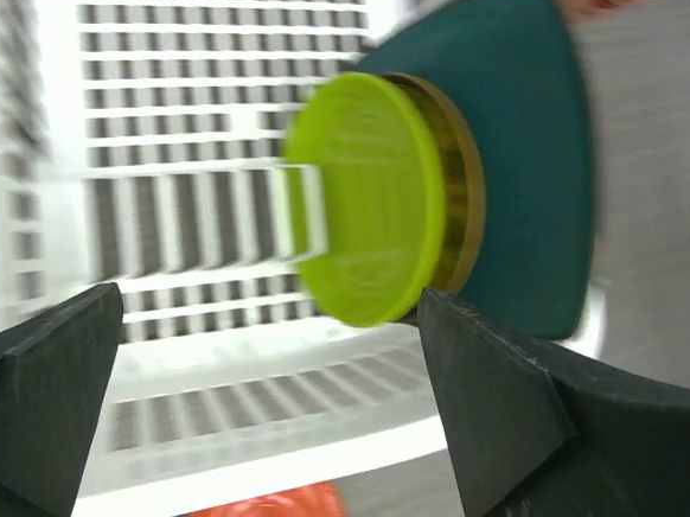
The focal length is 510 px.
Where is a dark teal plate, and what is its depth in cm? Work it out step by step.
Location: (489, 48)
Opposite edges: (442, 8), (582, 307)
Size in pixels = √((582 − 442)² + (307 − 8)²) = 330 px
Actual size ≈ 16.9 cm
Distance = focal length × actual size / size in pixels = 510 × 16.9 / 330 = 26.1 cm
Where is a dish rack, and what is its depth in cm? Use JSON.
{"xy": [128, 61], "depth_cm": 35.5}
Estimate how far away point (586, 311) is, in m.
0.23
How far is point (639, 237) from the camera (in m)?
0.48
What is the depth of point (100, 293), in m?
0.13
